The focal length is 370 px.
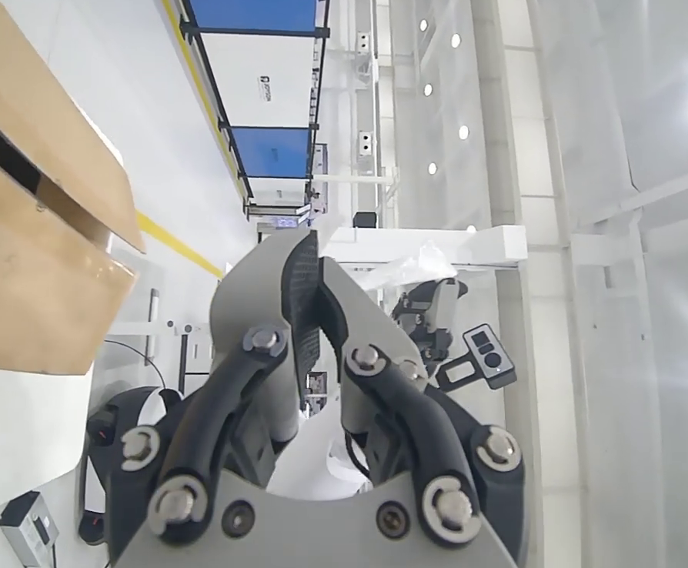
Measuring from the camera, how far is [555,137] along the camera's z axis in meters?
7.991

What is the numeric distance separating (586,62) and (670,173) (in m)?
2.859

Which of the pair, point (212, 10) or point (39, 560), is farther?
point (212, 10)

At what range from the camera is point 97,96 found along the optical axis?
1.563 m

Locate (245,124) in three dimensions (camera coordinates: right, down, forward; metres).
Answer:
(-1.116, -1.832, 4.023)

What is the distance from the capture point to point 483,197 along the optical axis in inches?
339.36

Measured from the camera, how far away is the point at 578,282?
786.5 cm

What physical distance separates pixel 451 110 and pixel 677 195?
15.725ft

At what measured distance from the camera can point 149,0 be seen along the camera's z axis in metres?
2.018

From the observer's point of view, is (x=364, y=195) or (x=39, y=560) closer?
(x=39, y=560)

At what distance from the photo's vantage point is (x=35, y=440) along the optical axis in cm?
50.1

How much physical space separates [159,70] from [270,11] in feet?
3.081

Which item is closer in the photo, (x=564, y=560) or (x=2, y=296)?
(x=2, y=296)

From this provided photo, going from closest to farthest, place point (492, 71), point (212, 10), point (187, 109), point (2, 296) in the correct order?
point (2, 296) < point (212, 10) < point (187, 109) < point (492, 71)

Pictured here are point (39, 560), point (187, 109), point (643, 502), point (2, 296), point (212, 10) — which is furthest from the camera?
point (643, 502)

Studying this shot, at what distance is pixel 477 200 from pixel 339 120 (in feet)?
12.219

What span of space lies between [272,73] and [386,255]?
5464 millimetres

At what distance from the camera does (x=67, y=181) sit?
0.271 metres

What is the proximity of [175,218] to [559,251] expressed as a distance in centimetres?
798.6

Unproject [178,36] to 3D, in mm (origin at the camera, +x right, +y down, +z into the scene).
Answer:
(-1253, -1884, 2549)

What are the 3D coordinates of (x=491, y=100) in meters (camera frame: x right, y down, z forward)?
(3.396, -4.232, 8.376)

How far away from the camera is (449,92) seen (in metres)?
8.654

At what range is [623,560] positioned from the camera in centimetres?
706.9
